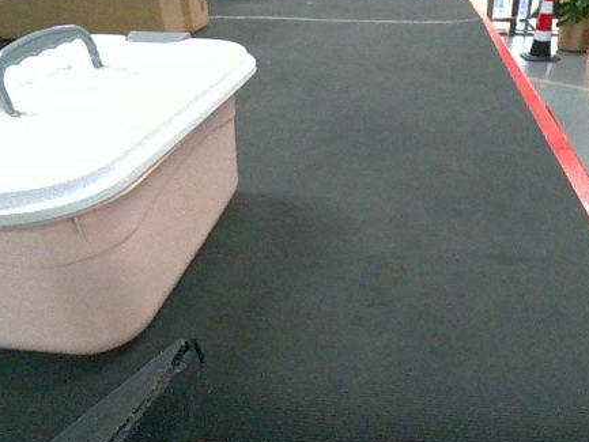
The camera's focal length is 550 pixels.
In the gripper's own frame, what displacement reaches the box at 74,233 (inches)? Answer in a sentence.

Shift 7.3 inches to the left, 3.6 inches down and 7.8 inches forward.

